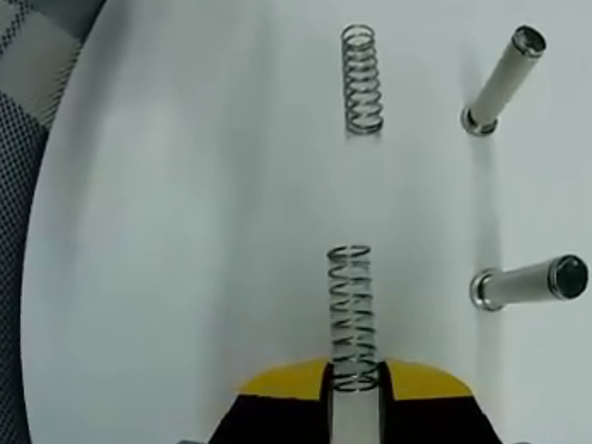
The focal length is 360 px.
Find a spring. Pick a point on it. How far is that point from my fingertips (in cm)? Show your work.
Where the fingertips would meet: pixel (354, 370), depth ≈ 12.5 cm
Spring: pixel (350, 297), depth ≈ 13.0 cm
Ahead = object depth − fingertip depth = 13.0 − 12.5 = 0.5 cm
Right of the fingertips ≈ -0.2 cm
Down from the fingertips ≈ -2.8 cm
Distance = √(ahead² + right² + down²) = √(0.5² + (-0.2)² + (-2.8)²) = 2.9 cm
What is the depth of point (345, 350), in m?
0.123
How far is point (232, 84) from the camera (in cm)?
15.7
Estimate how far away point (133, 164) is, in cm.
14.6
